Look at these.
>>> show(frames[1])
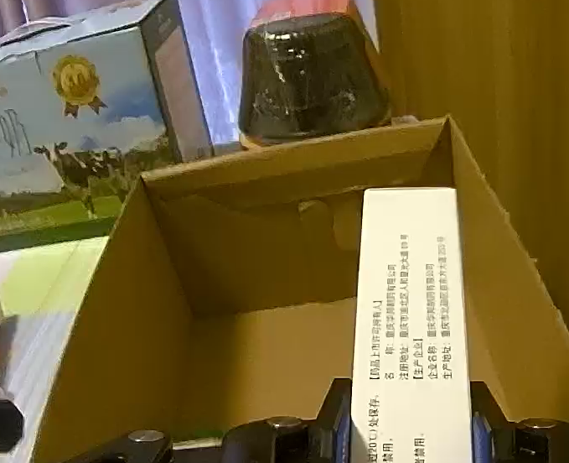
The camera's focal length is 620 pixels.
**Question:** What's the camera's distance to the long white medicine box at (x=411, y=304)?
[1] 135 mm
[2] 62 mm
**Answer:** [1]

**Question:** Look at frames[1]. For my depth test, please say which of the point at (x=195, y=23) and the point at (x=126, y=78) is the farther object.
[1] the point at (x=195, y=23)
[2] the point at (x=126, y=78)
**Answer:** [1]

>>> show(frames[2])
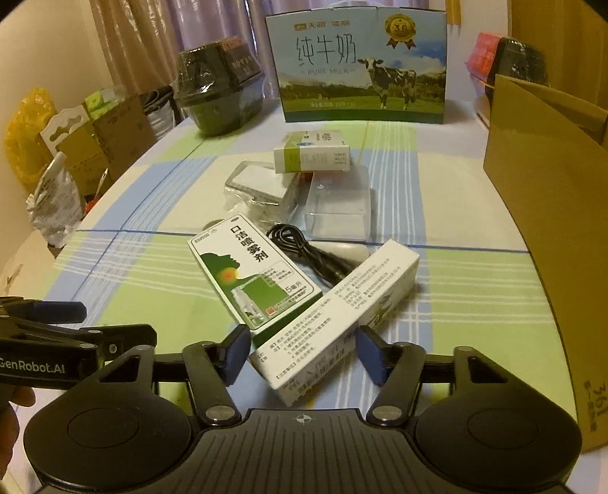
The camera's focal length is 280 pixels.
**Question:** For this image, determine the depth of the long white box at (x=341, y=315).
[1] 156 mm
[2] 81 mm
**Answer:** [1]

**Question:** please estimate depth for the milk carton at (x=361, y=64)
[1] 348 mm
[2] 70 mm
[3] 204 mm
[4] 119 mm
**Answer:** [1]

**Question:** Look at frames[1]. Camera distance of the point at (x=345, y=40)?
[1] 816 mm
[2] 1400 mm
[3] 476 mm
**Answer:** [3]

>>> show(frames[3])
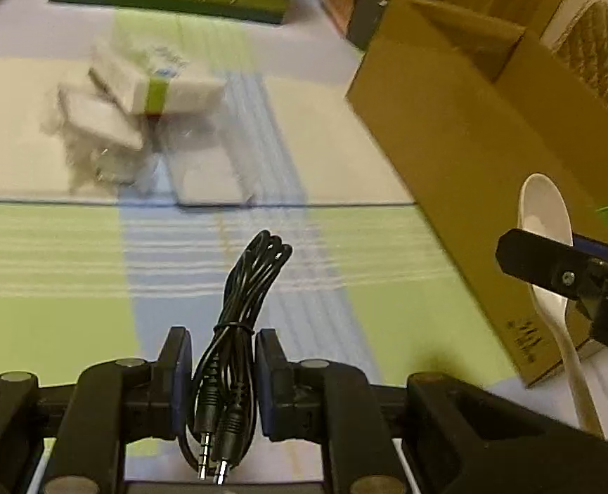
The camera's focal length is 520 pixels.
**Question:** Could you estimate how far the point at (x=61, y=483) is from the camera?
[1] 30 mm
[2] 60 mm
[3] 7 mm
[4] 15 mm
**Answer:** [2]

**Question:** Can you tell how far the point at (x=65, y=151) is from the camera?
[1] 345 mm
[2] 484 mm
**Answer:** [1]

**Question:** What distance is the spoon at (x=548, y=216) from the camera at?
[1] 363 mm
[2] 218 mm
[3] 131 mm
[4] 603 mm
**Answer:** [2]

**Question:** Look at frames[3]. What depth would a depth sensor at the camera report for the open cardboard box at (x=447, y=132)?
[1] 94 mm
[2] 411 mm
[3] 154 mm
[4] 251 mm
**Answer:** [2]

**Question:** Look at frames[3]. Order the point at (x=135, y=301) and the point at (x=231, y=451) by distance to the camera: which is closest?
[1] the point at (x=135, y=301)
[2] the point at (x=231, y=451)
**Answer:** [2]

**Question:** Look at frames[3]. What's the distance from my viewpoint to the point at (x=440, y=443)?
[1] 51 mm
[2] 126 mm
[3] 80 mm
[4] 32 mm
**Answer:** [3]

